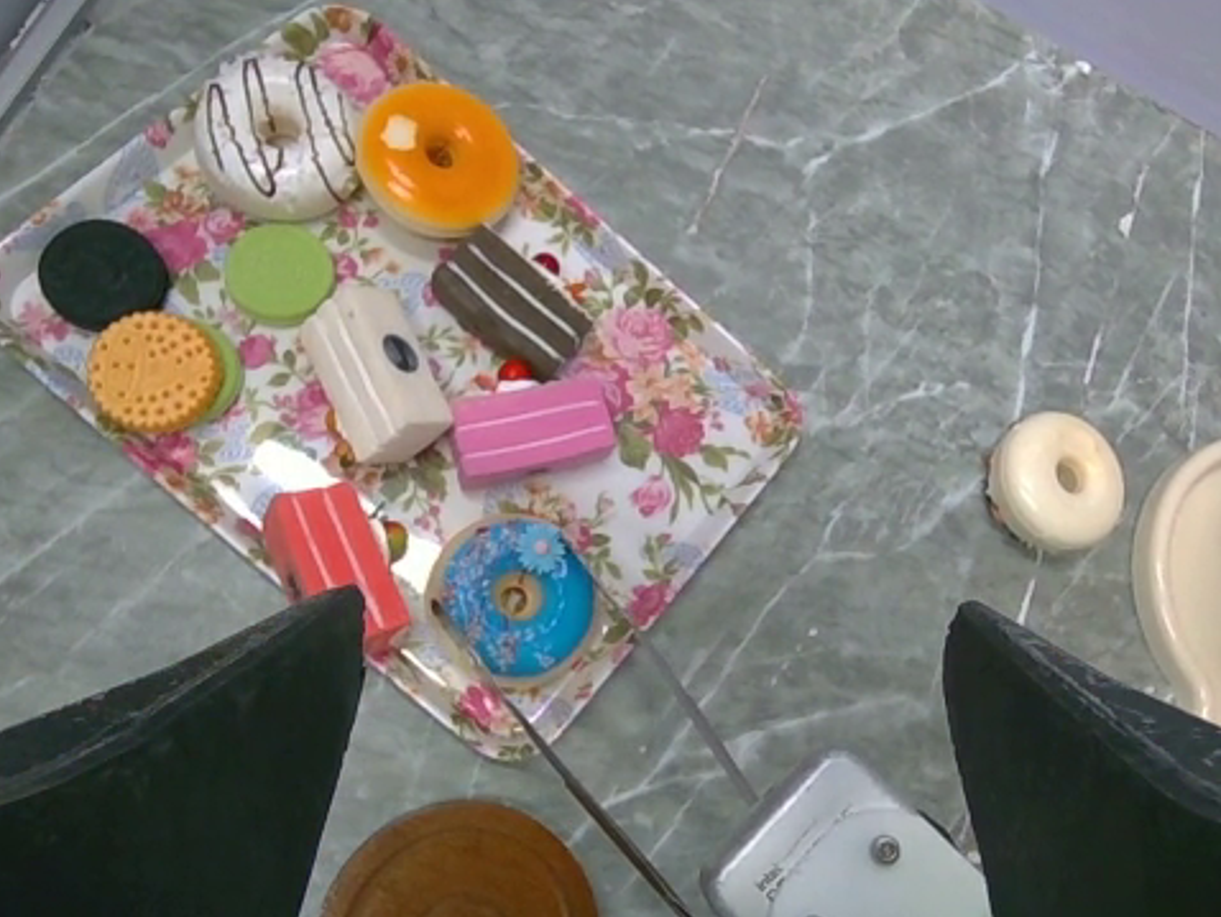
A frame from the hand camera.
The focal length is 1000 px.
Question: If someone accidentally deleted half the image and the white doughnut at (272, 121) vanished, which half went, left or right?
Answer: left

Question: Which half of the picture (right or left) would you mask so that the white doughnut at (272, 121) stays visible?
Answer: right

